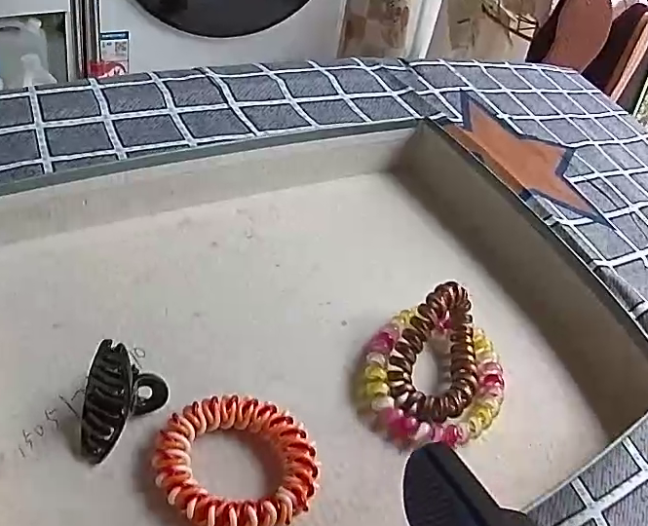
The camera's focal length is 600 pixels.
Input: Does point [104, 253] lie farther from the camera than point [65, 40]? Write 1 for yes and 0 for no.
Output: 0
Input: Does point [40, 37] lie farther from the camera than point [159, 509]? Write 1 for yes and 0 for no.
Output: 1
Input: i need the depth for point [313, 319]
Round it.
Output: 26 cm.
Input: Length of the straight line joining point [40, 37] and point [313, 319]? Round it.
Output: 116 cm.
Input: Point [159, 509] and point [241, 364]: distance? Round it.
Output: 7 cm.
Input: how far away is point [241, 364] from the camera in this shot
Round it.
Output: 24 cm.
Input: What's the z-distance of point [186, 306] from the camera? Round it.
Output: 25 cm.
